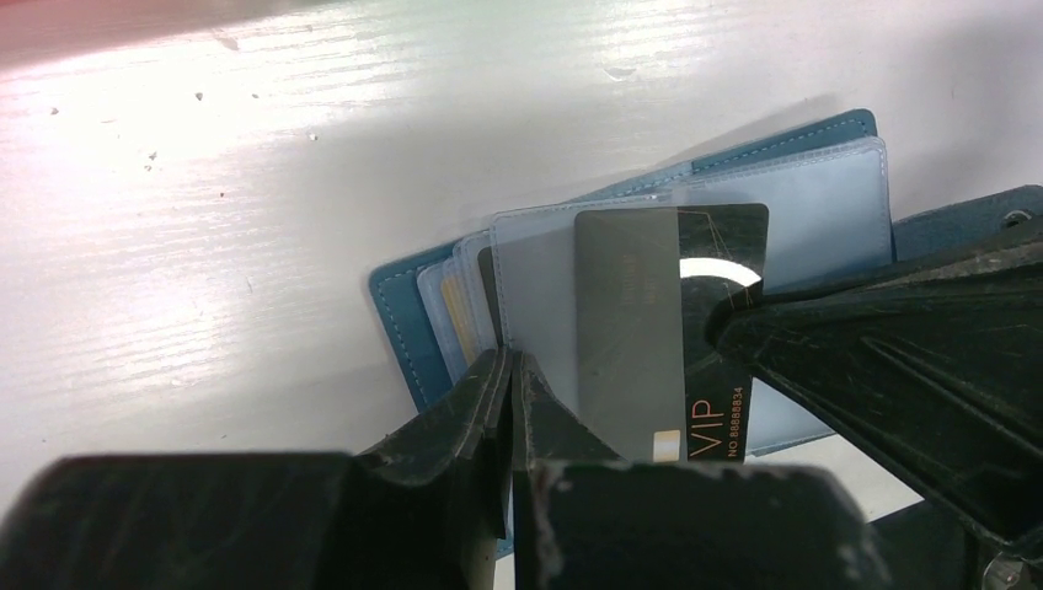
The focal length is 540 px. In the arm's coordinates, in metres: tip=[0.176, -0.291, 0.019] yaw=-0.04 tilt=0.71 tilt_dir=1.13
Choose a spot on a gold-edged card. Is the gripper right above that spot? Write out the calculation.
Gold-edged card: pixel (453, 314)
Spot straight below the gripper: (501, 347)
Error right in the image ≈ -0.016 m
Error up in the image ≈ 0.013 m
Image right, in the arm's axes = (cos(yaw), sin(yaw)) = (cos(-0.04), sin(-0.04)) = (0.999, -0.040)
Image up, in the arm's axes = (-sin(yaw), cos(yaw)) = (0.040, 0.999)
Move = error right × image right + error up × image up = -0.016 × (0.999, -0.040) + 0.013 × (0.040, 0.999) = (-0.015, 0.014) m
Target = tip + move = (0.176, -0.291) + (-0.015, 0.014) = (0.161, -0.277) m
Length of the move = √((-0.015)² + 0.014²) = 0.021 m
Lined up (within 0.02 m)? 0.021 ≥ 0.02, so no
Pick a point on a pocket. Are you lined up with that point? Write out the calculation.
Pocket: pixel (818, 221)
Spot straight below the gripper: (501, 347)
Error right in the image ≈ 0.096 m
Error up in the image ≈ 0.036 m
Image right, in the arm's axes = (cos(yaw), sin(yaw)) = (cos(-0.04), sin(-0.04)) = (0.999, -0.040)
Image up, in the arm's axes = (-sin(yaw), cos(yaw)) = (0.040, 0.999)
Move = error right × image right + error up × image up = 0.096 × (0.999, -0.040) + 0.036 × (0.040, 0.999) = (0.097, 0.032) m
Target = tip + move = (0.176, -0.291) + (0.097, 0.032) = (0.273, -0.259) m
Length of the move = √(0.097² + 0.032²) = 0.102 m
Lined up (within 0.02 m)? 0.102 ≥ 0.02, so no
